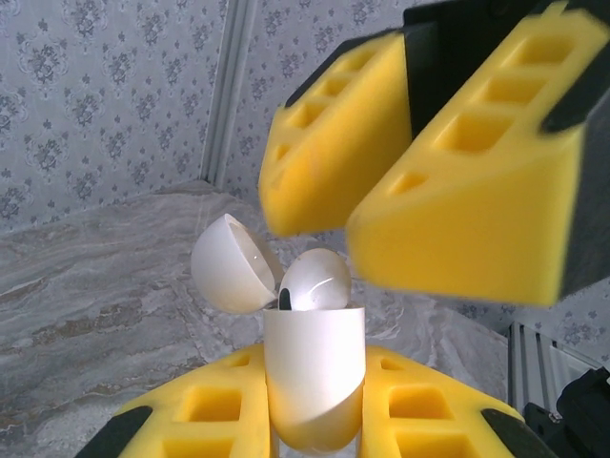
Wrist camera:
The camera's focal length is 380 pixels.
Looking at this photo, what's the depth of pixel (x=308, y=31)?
Roughly 719 millimetres.
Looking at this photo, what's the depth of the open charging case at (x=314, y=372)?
Roughly 68 millimetres.
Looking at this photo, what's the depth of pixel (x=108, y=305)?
Roughly 466 millimetres.
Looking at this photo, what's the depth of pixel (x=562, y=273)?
Roughly 63 millimetres.
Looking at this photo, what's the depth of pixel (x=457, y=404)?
Roughly 63 millimetres.
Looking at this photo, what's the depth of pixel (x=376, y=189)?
Roughly 68 millimetres.
